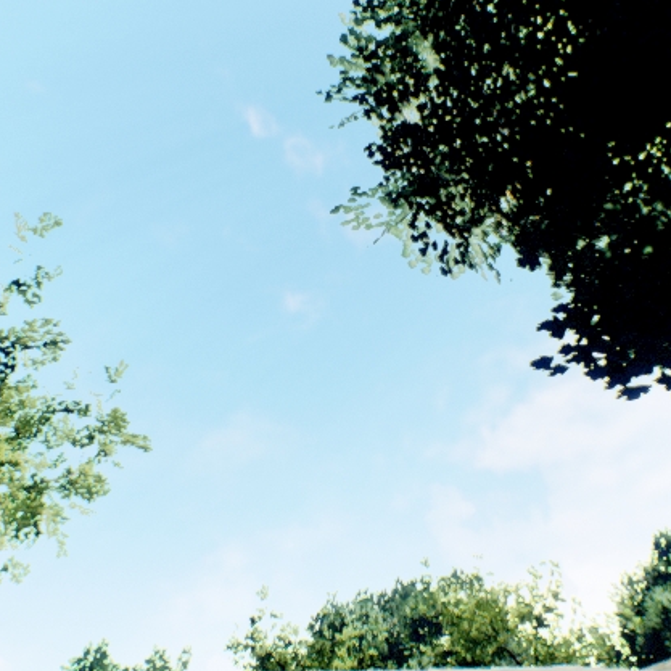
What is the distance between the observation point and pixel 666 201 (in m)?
9.80

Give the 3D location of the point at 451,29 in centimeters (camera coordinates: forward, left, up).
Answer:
(1155, -272, 711)

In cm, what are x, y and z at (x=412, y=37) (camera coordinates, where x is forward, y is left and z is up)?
(1646, -260, 982)

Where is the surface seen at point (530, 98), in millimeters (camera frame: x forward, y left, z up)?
(12685, -5010, 6074)

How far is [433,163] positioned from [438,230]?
379 centimetres

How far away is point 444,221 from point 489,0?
6050mm

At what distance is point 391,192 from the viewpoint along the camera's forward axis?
15793 millimetres

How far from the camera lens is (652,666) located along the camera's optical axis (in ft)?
101

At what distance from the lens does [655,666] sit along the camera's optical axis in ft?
99.9

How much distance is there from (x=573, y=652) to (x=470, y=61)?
274 feet

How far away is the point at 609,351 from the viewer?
37.0 feet

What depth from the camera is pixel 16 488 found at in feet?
56.5

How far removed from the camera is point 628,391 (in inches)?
326

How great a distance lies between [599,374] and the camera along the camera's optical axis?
9.22 metres

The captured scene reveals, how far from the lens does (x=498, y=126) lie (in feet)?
42.8
